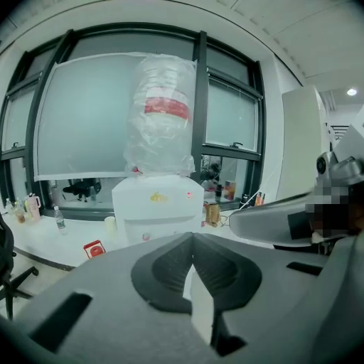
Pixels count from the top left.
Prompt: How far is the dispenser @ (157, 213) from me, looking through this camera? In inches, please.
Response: 13.0in

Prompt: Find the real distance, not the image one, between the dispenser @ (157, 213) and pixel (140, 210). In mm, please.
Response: 53mm

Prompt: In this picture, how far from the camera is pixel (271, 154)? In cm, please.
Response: 101.0cm

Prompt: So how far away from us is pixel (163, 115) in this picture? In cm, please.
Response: 30.6cm

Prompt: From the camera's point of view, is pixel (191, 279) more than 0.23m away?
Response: yes

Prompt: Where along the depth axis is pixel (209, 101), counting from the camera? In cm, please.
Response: 88.1cm

